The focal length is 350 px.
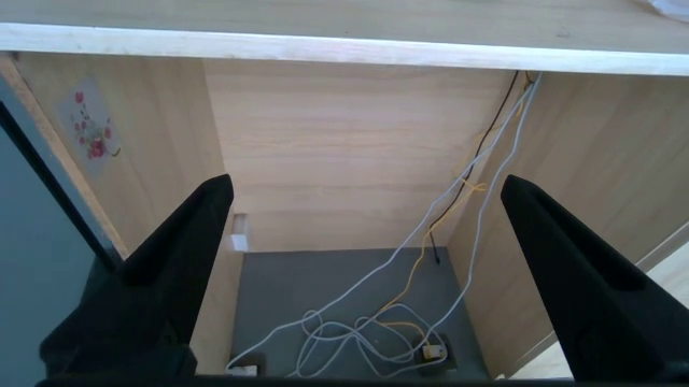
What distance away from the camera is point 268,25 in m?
0.255

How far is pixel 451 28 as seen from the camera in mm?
280

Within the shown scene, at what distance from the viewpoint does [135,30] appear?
0.772 feet

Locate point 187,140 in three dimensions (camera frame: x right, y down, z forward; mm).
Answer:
(-277, -113, 633)

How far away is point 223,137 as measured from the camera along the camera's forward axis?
0.842 m

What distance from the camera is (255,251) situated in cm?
118.5

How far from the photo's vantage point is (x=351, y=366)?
101.4 cm

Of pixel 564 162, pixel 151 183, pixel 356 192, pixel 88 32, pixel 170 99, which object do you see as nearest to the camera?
pixel 88 32

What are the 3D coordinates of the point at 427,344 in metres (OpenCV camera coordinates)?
(0.241, 0.411, 1.060)

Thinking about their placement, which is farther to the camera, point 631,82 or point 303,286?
point 303,286

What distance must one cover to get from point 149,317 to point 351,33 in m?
0.232

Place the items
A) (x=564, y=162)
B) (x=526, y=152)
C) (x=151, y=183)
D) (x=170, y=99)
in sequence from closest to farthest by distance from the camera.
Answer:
(x=151, y=183) < (x=170, y=99) < (x=564, y=162) < (x=526, y=152)

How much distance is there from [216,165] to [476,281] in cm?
79.6

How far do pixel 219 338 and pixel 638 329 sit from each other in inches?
37.69

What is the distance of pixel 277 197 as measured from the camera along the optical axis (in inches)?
39.84

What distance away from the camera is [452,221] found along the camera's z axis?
1.168 m

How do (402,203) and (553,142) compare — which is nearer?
(553,142)

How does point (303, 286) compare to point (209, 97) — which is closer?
point (209, 97)

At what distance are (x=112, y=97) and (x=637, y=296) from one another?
1.534 feet

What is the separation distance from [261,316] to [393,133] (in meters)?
0.653

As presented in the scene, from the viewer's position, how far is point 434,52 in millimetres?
258

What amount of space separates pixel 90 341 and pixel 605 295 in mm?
108

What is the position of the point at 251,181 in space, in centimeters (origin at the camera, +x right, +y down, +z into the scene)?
(-24.9, -6.1, 95.6)
